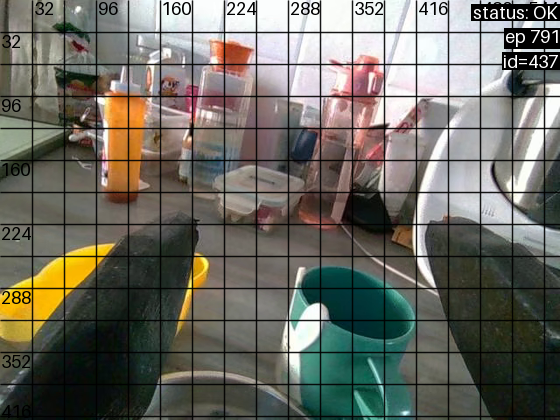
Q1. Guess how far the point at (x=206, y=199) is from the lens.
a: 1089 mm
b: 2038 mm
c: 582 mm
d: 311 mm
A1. c

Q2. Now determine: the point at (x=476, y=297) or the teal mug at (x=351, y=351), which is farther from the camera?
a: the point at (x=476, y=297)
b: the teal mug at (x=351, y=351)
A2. b

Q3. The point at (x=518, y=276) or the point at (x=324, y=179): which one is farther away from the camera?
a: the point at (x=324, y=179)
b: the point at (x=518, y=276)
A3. a

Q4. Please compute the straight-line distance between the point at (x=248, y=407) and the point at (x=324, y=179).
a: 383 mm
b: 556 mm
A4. a

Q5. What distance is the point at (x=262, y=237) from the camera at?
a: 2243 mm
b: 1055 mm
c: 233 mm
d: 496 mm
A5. d

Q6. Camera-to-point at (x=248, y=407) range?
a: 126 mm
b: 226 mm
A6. b

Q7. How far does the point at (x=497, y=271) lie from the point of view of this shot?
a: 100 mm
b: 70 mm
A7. b

